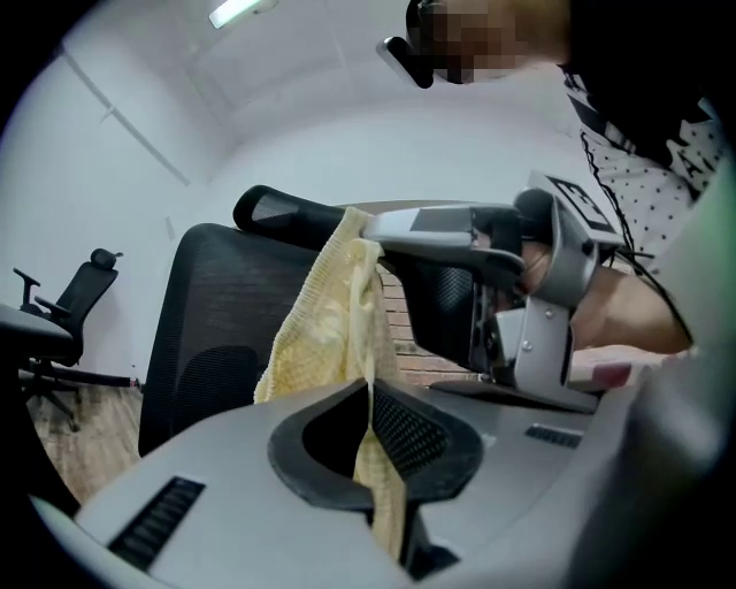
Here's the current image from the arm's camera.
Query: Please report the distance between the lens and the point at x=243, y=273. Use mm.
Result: 339
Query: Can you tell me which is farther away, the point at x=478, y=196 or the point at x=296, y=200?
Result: point at x=478, y=196
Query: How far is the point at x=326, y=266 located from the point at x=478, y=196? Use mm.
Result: 915
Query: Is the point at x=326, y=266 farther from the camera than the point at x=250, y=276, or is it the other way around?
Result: point at x=250, y=276
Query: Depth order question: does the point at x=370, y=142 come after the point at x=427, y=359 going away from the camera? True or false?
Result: true
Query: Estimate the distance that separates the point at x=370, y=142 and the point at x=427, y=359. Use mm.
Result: 1343
